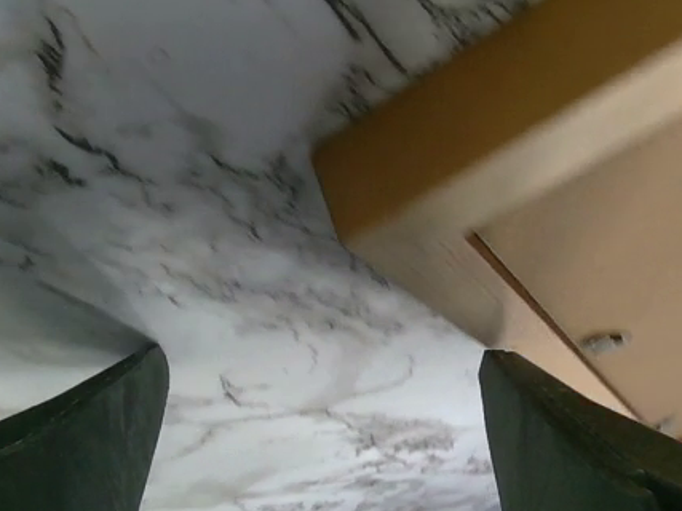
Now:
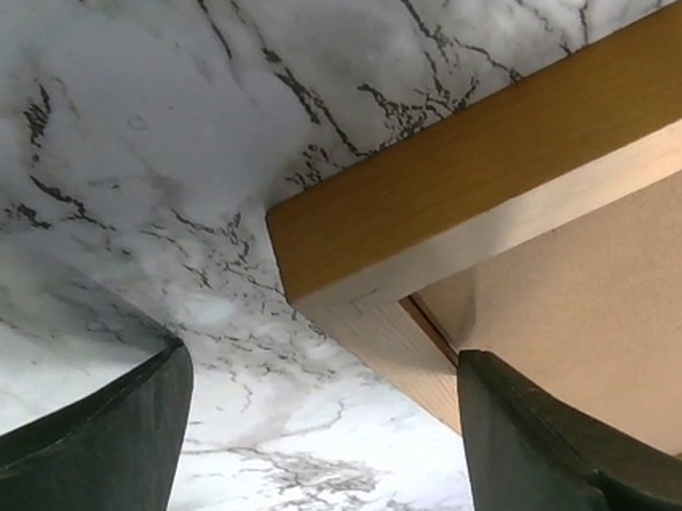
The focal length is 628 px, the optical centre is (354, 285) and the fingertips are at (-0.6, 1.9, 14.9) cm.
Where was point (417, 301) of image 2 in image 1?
[484, 239]
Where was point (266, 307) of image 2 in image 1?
[323, 258]
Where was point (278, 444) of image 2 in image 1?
[350, 405]
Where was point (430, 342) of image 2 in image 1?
[504, 284]
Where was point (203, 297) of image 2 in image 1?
[255, 252]
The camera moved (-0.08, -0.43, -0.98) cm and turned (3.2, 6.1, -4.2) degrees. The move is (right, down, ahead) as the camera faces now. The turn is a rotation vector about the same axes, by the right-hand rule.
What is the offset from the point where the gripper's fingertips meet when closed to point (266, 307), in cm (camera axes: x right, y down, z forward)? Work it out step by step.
Match in image 1: (323, 258)
Lens distortion: small
With the camera's turn undone = (323, 258) rotated by (-3.2, -6.1, 4.2) degrees = (256, 288)
Disparity in y = 288 - 307 = -19 px
Pixels from centre = 288 - 285 = 3 px
Depth = (focal length × move down - pixels from centre × move ahead) / disparity = (628 × (-0.43) - 3 × (-0.98)) / (-19) = (-270.04 - (-2.94)) / (-19) = -267.1 / (-19) = 14.1 cm
Right of the camera = (x - centre x) × depth / focal length = (266 - 354) × 14.1 / 628 = -2.0 cm
Down from the camera = (y - centre y) × depth / focal length = (307 - 285) × 14.1 / 628 = 0.5 cm
Offset = (right, down, depth) - fingertips = (-2.0, 0.5, 14.1) - (-0.6, 1.9, 14.9) = (-1.4, -1.4, -0.8) cm
If I closed now, would that point be between the fingertips? maybe
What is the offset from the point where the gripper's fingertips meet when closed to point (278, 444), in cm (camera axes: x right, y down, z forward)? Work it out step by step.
Match in image 1: (350, 405)
Lens distortion: small
With the camera's turn undone = (350, 405) rotated by (-3.2, -6.1, 4.2) degrees = (272, 440)
Disparity in x = 272 - 278 = -6 px, too small to triangulate
Depth by eye ≈ 22.6 cm
Right of the camera = (x - centre x) × depth / focal length = (278 - 354) × 22.6 / 628 = -2.7 cm
Down from the camera = (y - centre y) × depth / focal length = (444 - 285) × 22.6 / 628 = 5.7 cm
Offset = (right, down, depth) - fingertips = (-2.7, 5.7, 22.6) - (-0.6, 1.9, 14.9) = (-2.1, 3.8, 7.7) cm
If I closed now, would that point be between the fingertips? no
